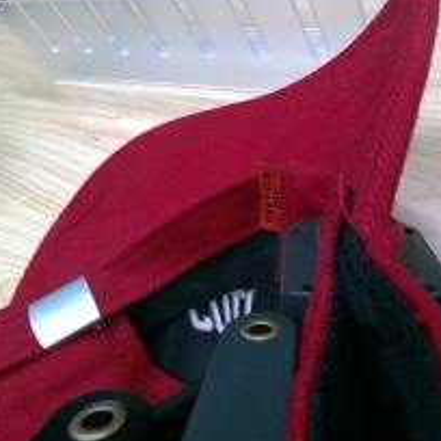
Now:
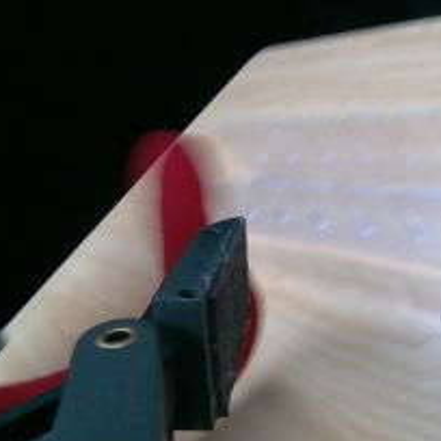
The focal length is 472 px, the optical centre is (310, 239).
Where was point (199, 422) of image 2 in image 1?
on the gripper
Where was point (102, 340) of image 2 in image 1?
on the gripper
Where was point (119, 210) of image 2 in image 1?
out of view
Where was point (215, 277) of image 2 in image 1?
on the gripper
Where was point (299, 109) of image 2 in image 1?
out of view
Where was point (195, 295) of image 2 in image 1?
on the gripper
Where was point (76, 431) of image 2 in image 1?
on the gripper
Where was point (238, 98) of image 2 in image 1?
out of view
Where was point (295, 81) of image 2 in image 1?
out of view
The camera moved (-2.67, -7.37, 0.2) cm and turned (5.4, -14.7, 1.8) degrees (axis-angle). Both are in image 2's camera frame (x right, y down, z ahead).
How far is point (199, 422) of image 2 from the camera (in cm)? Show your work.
Match in image 1: it moves with the camera, so can't triangulate
Estimated depth ≈ 8.0 cm
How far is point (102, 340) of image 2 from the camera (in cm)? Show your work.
Match in image 1: it moves with the camera, so can't triangulate
Estimated depth ≈ 7.2 cm
